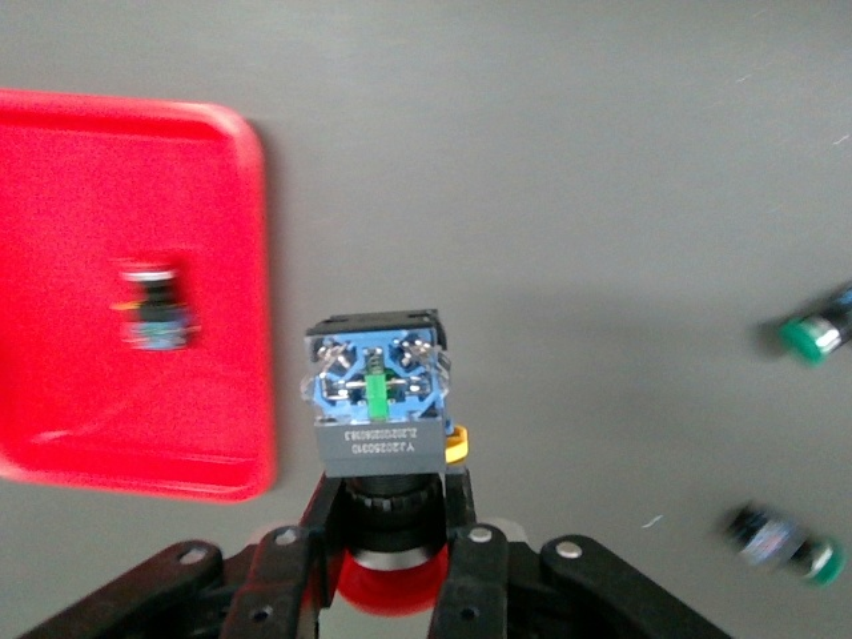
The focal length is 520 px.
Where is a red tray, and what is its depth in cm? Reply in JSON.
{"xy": [80, 200], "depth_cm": 41.2}
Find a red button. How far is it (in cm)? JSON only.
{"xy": [380, 400], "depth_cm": 12.8}
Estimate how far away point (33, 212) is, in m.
0.418
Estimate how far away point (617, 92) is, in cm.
36.2
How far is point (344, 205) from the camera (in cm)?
40.0
